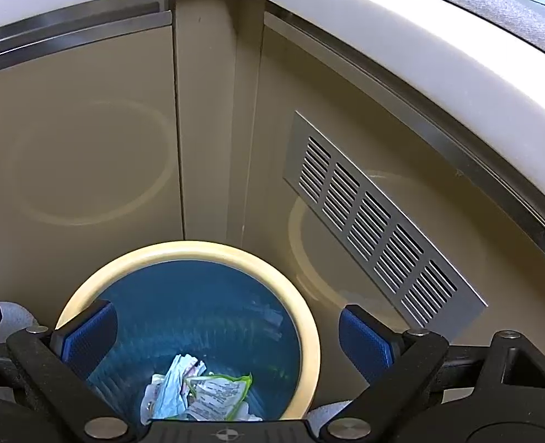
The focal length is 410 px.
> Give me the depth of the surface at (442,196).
24.4 cm.
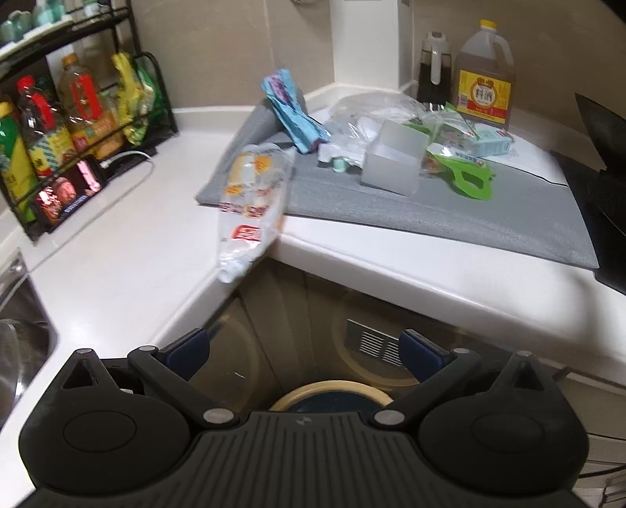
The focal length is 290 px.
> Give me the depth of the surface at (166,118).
55.1 cm.
